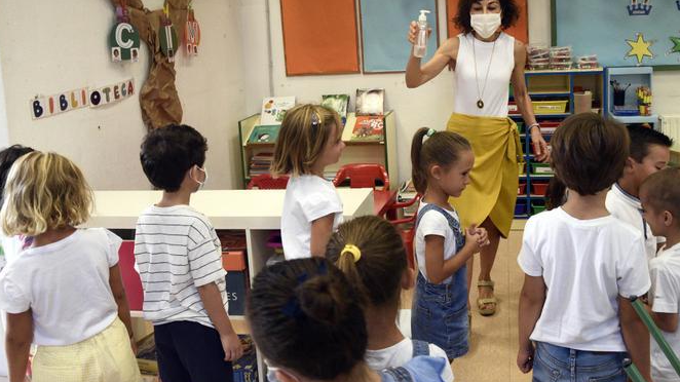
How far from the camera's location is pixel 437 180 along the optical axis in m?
2.32

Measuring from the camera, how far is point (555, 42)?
17.0ft

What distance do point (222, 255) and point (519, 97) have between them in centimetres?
175

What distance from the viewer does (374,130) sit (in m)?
5.25

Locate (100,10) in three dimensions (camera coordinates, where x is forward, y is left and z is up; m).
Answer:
(3.81, 1.23, 0.94)

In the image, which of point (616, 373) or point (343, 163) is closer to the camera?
point (616, 373)

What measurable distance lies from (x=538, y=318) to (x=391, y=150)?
375 centimetres

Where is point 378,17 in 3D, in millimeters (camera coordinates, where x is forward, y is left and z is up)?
(5445, -302, 1357)

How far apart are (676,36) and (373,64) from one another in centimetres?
235

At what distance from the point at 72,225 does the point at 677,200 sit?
170 centimetres

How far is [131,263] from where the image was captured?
2866 mm

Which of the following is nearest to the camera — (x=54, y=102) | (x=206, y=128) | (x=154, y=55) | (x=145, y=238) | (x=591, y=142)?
(x=591, y=142)

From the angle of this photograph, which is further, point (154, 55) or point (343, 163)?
point (343, 163)

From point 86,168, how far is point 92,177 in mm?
71

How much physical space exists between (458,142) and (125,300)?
3.76 ft

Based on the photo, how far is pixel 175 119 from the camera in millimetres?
4561

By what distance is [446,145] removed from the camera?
90.4 inches

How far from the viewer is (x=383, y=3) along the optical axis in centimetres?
541

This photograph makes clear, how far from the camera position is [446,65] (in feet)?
12.2

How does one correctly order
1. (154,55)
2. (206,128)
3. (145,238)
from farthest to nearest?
(206,128) → (154,55) → (145,238)

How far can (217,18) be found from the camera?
5300 mm

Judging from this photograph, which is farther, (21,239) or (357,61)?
(357,61)

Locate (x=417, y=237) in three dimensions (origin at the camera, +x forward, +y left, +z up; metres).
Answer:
(2.33, -0.26, -0.15)
